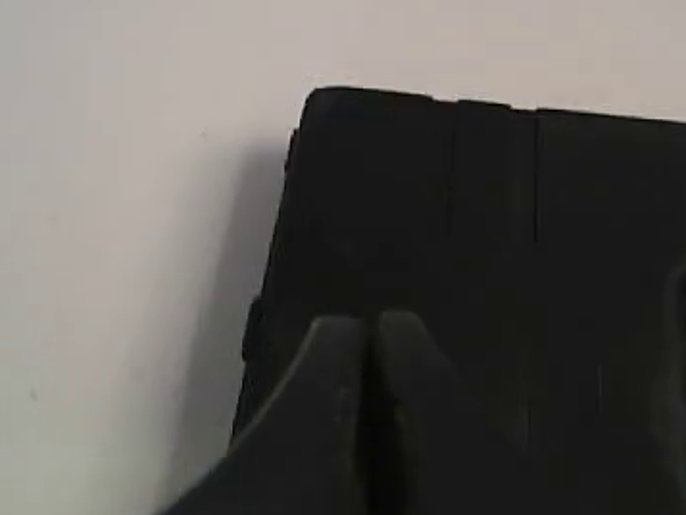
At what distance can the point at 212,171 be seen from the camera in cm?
49.1

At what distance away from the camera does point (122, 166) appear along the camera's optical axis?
0.492m

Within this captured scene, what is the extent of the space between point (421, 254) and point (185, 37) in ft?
0.744

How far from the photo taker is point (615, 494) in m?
0.360

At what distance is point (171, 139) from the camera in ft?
1.643

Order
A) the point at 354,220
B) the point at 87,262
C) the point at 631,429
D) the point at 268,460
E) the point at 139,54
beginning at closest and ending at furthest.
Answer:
the point at 268,460 → the point at 631,429 → the point at 354,220 → the point at 87,262 → the point at 139,54

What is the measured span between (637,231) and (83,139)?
11.19 inches

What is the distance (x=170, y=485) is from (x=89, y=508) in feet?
0.109

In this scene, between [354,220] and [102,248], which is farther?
[102,248]

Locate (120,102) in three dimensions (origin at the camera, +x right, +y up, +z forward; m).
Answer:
(-0.122, 0.084, 0.513)

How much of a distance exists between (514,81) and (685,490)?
0.823 feet

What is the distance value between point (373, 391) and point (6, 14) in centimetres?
51.1

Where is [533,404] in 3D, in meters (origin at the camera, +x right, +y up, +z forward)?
(0.073, -0.056, 0.369)

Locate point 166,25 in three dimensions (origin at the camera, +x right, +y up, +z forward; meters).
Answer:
(-0.103, 0.135, 0.543)

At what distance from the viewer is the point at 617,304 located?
394mm

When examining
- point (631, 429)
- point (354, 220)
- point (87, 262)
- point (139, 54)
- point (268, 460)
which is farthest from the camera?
point (139, 54)

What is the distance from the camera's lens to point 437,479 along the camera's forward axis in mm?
80

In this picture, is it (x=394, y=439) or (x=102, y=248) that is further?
(x=102, y=248)

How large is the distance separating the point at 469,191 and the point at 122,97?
0.212 meters

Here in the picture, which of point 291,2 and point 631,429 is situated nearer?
point 631,429

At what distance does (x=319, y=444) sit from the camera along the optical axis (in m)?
0.086

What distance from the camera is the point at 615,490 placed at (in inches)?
14.22

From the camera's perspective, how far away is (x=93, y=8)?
0.549 meters
